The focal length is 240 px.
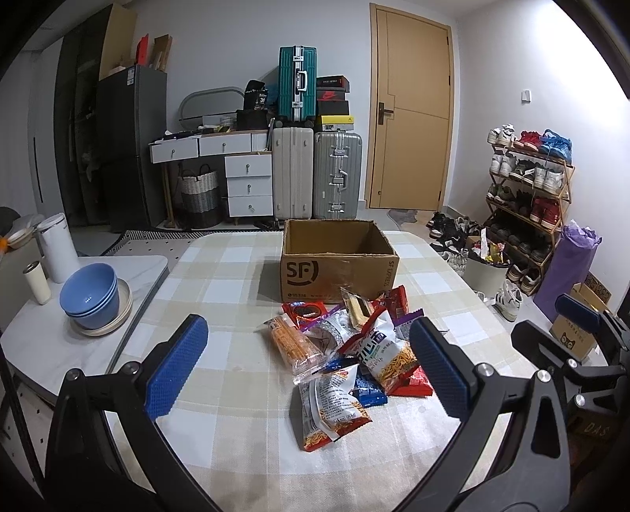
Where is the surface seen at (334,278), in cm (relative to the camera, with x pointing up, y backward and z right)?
(-5.4, -41.5, 3.7)

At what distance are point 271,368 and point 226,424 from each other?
117mm

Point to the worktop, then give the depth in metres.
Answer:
(221,441), 0.203 metres

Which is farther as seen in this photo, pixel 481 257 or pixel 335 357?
pixel 481 257

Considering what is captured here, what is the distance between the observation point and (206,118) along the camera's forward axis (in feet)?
5.707

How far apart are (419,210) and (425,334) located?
2.669 m

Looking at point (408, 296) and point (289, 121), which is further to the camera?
point (289, 121)

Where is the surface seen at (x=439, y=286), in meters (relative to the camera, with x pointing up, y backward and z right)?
(-0.095, -0.526, 0.308)

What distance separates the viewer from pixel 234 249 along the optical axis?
63.5 cm

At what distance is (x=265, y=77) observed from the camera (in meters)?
1.720

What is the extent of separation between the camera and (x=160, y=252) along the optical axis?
5.223ft

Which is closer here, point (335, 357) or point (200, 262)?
point (335, 357)

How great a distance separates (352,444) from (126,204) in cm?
226.9

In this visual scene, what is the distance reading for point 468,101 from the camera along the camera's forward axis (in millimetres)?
1729

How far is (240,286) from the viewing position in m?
0.496

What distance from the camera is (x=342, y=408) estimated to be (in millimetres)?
215

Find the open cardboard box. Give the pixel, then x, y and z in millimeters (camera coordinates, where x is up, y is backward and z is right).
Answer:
(339, 260), at (-21, -401, 44)

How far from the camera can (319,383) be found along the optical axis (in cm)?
25.1

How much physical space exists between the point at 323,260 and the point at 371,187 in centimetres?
213.0
